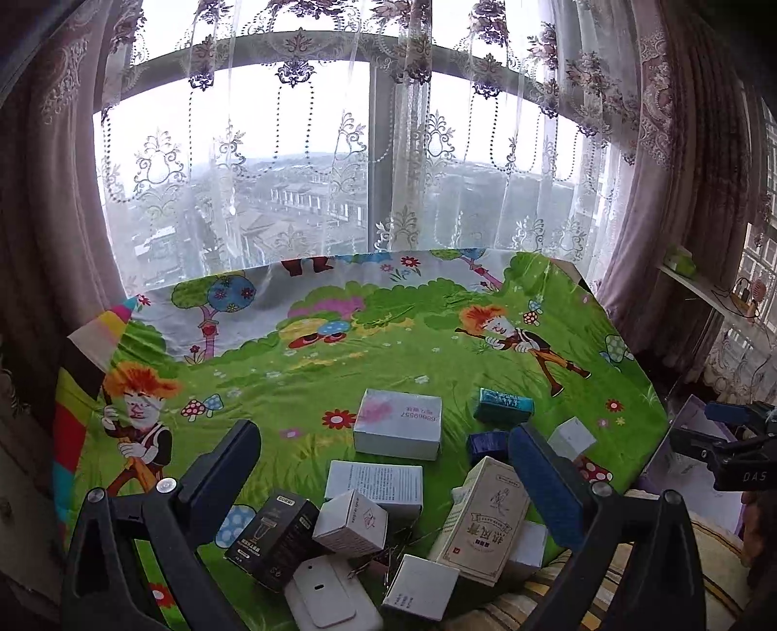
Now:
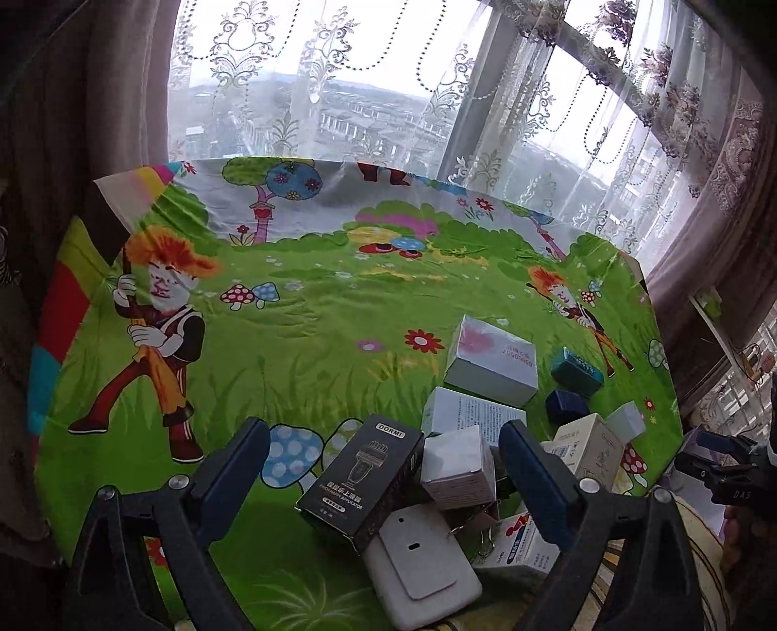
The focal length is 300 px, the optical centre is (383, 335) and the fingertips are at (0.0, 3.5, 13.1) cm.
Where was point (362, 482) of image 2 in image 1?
[262, 538]
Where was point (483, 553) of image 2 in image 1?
[384, 592]
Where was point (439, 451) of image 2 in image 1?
[325, 512]
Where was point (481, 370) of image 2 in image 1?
[379, 437]
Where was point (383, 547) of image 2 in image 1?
[296, 588]
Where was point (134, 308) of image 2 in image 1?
[119, 430]
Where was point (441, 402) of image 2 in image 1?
[334, 473]
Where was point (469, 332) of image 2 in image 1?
[370, 404]
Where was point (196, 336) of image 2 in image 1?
[167, 445]
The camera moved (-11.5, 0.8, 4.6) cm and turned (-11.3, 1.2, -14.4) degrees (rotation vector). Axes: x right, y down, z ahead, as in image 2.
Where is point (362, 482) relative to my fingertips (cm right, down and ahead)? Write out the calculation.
In image 1: (262, 538)
Lens distortion: too large to triangulate
Depth by eye ≈ 15.2 cm
Right of the camera ≈ -1.2 cm
Down from the camera ≈ 8.1 cm
Offset = (right, down, depth) - fingertips = (-1.2, 8.1, 15.2) - (0.0, 3.5, 13.1) = (-1.2, 4.6, 2.1) cm
Is that point where the fingertips would close? no
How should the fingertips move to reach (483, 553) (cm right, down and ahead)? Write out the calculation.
In image 1: (384, 592)
Lens distortion: too large to triangulate
Depth by eye ≈ 15.4 cm
Right of the camera ≈ 6.8 cm
Down from the camera ≈ 14.7 cm
Offset = (right, down, depth) - fingertips = (6.8, 14.7, 15.4) - (0.0, 3.5, 13.1) = (6.8, 11.2, 2.3) cm
Is that point where the fingertips would close? no
